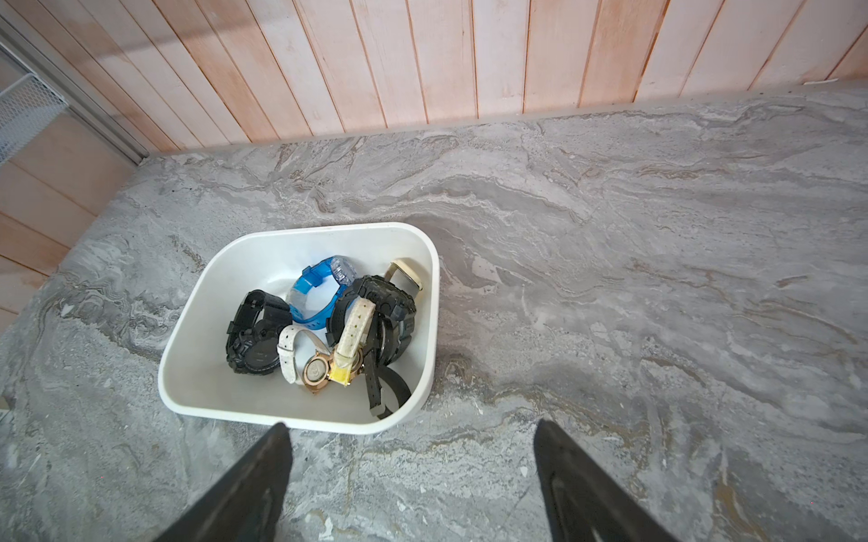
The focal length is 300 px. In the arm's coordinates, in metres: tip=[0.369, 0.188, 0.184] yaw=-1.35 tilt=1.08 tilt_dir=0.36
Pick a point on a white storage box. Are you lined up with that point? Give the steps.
White storage box: pixel (235, 263)
Where the gripper would land, going straight down: (473, 469)
Error right in the image ≈ -0.233 m
Error up in the image ≈ 0.174 m
Image right, in the arm's axes = (cos(yaw), sin(yaw)) = (cos(-1.35), sin(-1.35)) = (0.219, -0.976)
Image up, in the arm's axes = (-sin(yaw), cos(yaw)) = (0.976, 0.219)
Move = error right * image right + error up * image up = -0.233 * (0.219, -0.976) + 0.174 * (0.976, 0.219) = (0.119, 0.266) m
Target = tip + move = (0.369, 0.188) + (0.119, 0.266) = (0.488, 0.454) m
Length of the move = sqrt(0.119^2 + 0.266^2) = 0.291 m
Lined up (within 0.02 m)? 0.291 >= 0.02, so no
